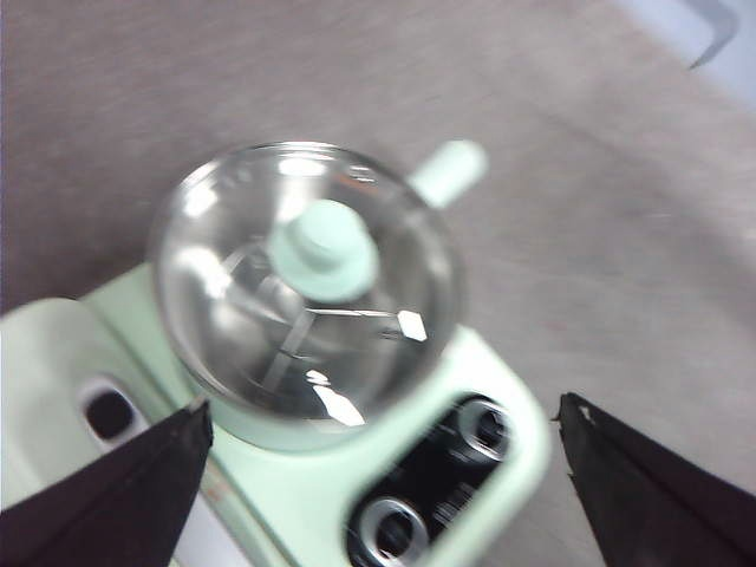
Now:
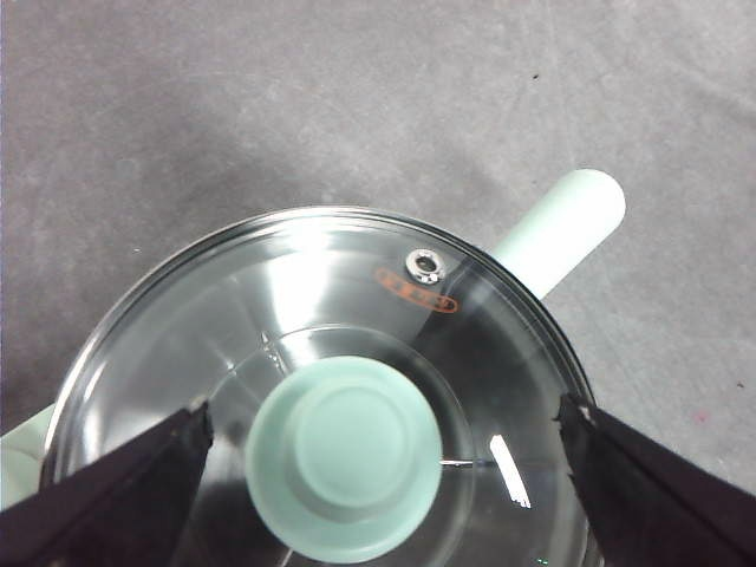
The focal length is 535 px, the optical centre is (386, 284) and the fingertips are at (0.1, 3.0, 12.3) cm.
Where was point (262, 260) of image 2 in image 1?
[266, 169]
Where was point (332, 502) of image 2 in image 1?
[323, 255]
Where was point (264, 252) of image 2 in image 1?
[269, 164]
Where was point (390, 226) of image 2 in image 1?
[339, 154]
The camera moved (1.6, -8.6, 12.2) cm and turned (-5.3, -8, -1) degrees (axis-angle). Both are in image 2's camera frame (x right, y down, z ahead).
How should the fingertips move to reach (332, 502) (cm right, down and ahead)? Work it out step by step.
Same point in image 1: (323, 255)
Lens distortion: small
Without the rotation = (323, 255) rotated by (5.3, 8, 1) degrees = (399, 205)
Shift in y = 205 - 502 = -297 px
Pixels from centre = 205 - 284 = -79 px
Depth = (focal length * move down - pixels from centre * move ahead) / shift = (535 * (-8.6) - (-79) * 12.2) / (-297) = (-4601 - (-963.8)) / (-297) = -3637.2 / (-297) = 12.2 cm
Right of the camera = (x - centre x) * depth / focal length = (332 - 386) * 12.2 / 535 = -1.2 cm
Down from the camera = (y - centre y) * depth / focal length = (502 - 284) * 12.2 / 535 = 5.0 cm
From the fingertips = (right, down, depth) - fingertips = (-1.2, 5.0, 12.2) - (0.1, 3.0, 12.3) = (-1.3, 2.0, -0.1) cm
Between the fingers? no
